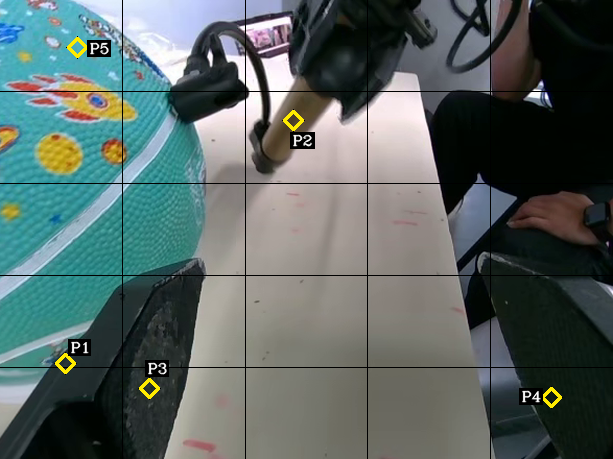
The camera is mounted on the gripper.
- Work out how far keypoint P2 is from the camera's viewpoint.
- roughly 30.1 centimeters
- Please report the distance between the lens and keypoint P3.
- roughly 6.8 centimeters
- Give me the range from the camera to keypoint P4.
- roughly 7.6 centimeters
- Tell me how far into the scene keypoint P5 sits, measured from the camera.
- roughly 14.6 centimeters
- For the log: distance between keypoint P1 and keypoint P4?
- roughly 8.4 centimeters
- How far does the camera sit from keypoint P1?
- roughly 5.9 centimeters
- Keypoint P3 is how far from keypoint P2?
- roughly 25.6 centimeters
